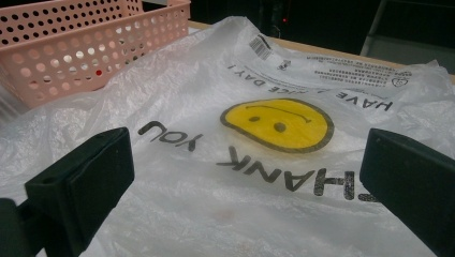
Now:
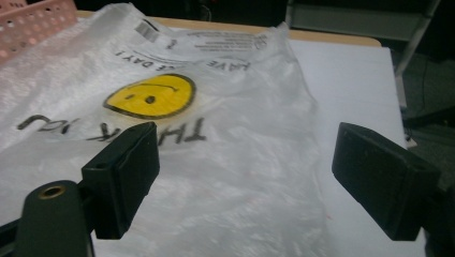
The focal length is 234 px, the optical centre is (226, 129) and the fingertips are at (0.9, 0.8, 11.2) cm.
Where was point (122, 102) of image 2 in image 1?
[248, 124]
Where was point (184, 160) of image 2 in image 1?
[329, 218]
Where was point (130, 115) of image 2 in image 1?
[259, 141]
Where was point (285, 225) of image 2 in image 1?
out of view
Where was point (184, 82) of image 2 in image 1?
[315, 113]
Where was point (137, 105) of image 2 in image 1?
[266, 131]
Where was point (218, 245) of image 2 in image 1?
out of view
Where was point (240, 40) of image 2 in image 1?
[375, 73]
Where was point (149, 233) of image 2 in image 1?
out of view
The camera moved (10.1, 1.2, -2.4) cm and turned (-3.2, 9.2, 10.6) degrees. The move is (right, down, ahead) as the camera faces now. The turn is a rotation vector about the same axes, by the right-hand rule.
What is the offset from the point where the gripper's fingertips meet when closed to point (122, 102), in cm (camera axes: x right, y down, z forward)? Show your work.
Match in image 1: (248, 124)
Lens distortion: small
Without the rotation = (248, 124) rotated by (3.2, -9.2, -10.6) degrees = (208, 110)
Parallax in x = 208 - 122 = 86 px
Pixels from centre = 208 - 226 = -18 px
Depth = (focal length * move right - pixels from centre * move ahead) / parallax = (234 * 10.1 - (-18) * (-2.4)) / 86 = (2363.4 - 43.2) / 86 = 2320.2 / 86 = 27.0 cm
Right of the camera = (x - centre x) * depth / focal length = (122 - 226) * 27.0 / 234 = -12.0 cm
Down from the camera = (y - centre y) * depth / focal length = (102 - 129) * 27.0 / 234 = -3.1 cm
From the fingertips = (right, down, depth) - fingertips = (-12.0, -3.1, 27.0) - (0.9, 0.8, 11.2) = (-12.9, -3.9, 15.8) cm
Between the fingers? no
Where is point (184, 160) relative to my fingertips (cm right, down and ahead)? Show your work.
Match in image 1: (329, 218)
Lens distortion: small
Without the rotation = (329, 218) rotated by (3.2, -9.2, -10.6) degrees = (298, 183)
Parallax in x = 298 - 184 = 114 px
Pixels from centre = 298 - 226 = 72 px
Depth = (focal length * move right - pixels from centre * move ahead) / parallax = (234 * 10.1 - 72 * (-2.4)) / 114 = (2363.4 - (-172.8)) / 114 = 2536.2 / 114 = 22.2 cm
Right of the camera = (x - centre x) * depth / focal length = (184 - 226) * 22.2 / 234 = -4.0 cm
Down from the camera = (y - centre y) * depth / focal length = (160 - 129) * 22.2 / 234 = 2.9 cm
From the fingertips = (right, down, depth) - fingertips = (-4.0, 2.9, 22.2) - (0.9, 0.8, 11.2) = (-4.9, 2.1, 11.0) cm
Between the fingers? no
